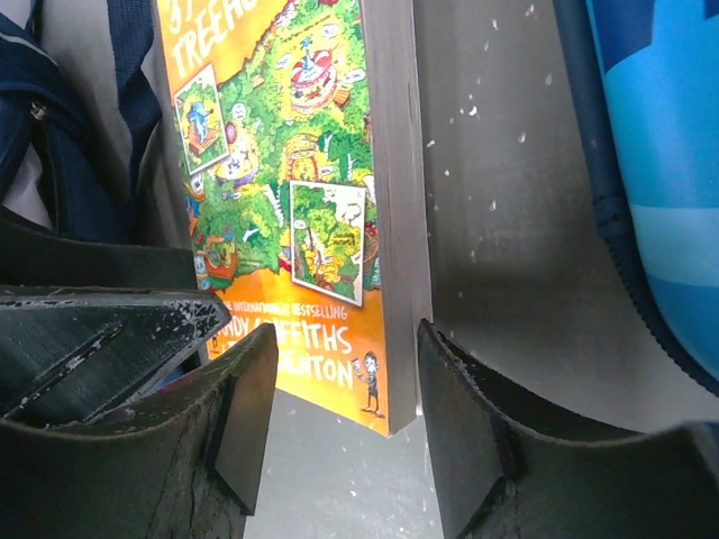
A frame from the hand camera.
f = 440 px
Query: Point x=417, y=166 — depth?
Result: 5.8 in.
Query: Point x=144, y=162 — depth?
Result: 11.6 in.
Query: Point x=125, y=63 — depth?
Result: 10.0 in.
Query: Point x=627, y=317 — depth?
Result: 4.5 in.
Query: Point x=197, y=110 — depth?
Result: 7.4 in.
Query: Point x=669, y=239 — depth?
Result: 2.8 in.
